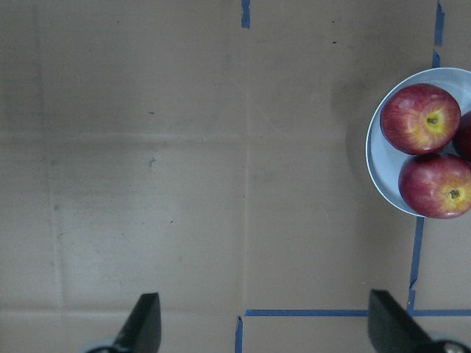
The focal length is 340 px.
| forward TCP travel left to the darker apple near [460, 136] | 10in. |
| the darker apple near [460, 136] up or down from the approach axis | Up. |
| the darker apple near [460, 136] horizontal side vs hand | Right. |
